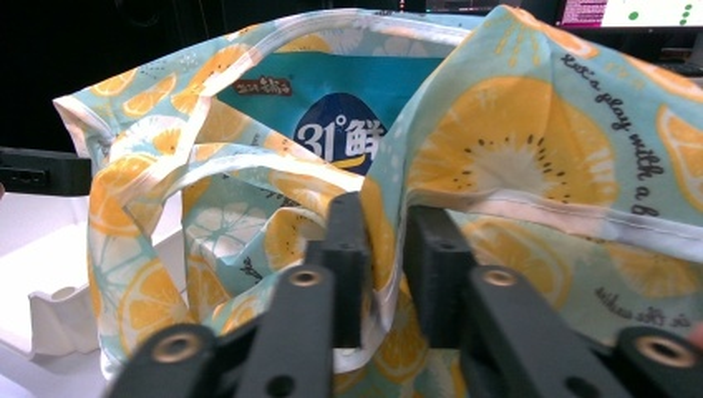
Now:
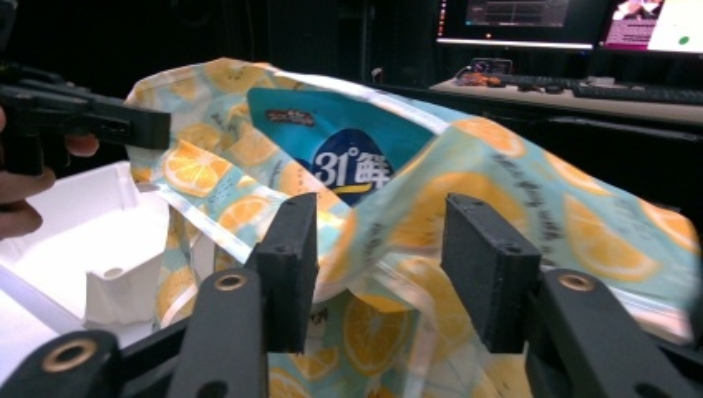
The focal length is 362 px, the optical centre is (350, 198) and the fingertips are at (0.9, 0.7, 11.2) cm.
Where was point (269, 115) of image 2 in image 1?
[237, 86]
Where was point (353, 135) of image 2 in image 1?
[340, 100]
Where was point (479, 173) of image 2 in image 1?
[542, 79]
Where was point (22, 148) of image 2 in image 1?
out of view
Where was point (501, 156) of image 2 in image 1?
[570, 56]
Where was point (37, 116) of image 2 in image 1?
out of view
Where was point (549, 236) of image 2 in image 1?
[646, 171]
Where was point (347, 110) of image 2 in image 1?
[331, 70]
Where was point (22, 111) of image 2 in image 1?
out of view
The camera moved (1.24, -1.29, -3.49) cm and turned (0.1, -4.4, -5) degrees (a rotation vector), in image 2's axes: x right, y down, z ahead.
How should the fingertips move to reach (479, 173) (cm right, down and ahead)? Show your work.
Same point in image 1: (542, 79)
Lens distortion: small
Without the rotation = (542, 79) rotated by (-0.1, 4.4, 5) degrees = (589, 93)
Shift in x = 589 - 479 = 110 px
Pixels from centre = 589 - 350 = 239 px
Depth = (focal length * move right - pixels from centre * move ahead) / shift = (362 * 1.24 - 239 * (-3.49)) / 110 = (448.88 - (-834.11)) / 110 = 1282.99 / 110 = 11.7 cm
Right of the camera = (x - centre x) * depth / focal length = (479 - 350) * 11.7 / 362 = 4.2 cm
Down from the camera = (y - centre y) * depth / focal length = (173 - 198) * 11.7 / 362 = -0.8 cm
Offset = (right, down, depth) - fingertips = (4.2, -0.8, 11.7) - (0.9, 0.7, 11.2) = (3.3, -1.5, 0.5) cm
Would closing now pinch that exact spot? maybe
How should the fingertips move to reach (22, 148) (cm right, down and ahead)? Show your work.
Same point in image 1: out of view, so can't triangulate
Estimated depth ≈ 21.1 cm
Right of the camera ≈ -19.4 cm
Down from the camera ≈ -3.0 cm
Offset = (right, down, depth) - fingertips = (-19.4, -3.0, 21.1) - (0.9, 0.7, 11.2) = (-20.3, -3.7, 9.9) cm
Would closing now pinch that exact spot? no
